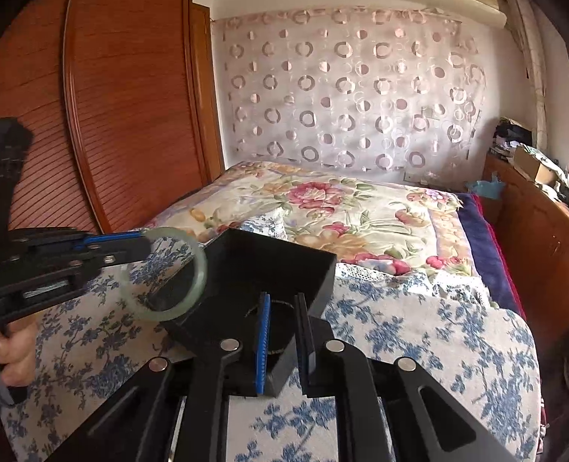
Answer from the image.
> In this picture, how far from the camera is the point at (158, 368)?
A: 36.9 cm
B: 10.9 cm
C: 5.9 cm
D: 20.0 cm
C
> Of the point at (225, 381) and the point at (424, 189), which is a longer way from the camera?
A: the point at (424, 189)
B: the point at (225, 381)
A
> The point at (166, 384) to the point at (424, 189), how far?
A: 136.8 cm
B: 266.7 cm
C: 520.2 cm
D: 1014.5 cm
A
> When you look at this photo, can you tell me which of the two, the point at (166, 384) or the point at (366, 182), is positioned farther away from the camera that took it?
A: the point at (166, 384)
B: the point at (366, 182)
B
> Along the viewing direction, how far away is the point at (379, 178)?
A: 299.0 cm
B: 188.9 cm
B
> How far away does the point at (230, 194) sit from the point where this was shot?
A: 108.5 cm
B: 186.6 cm
A
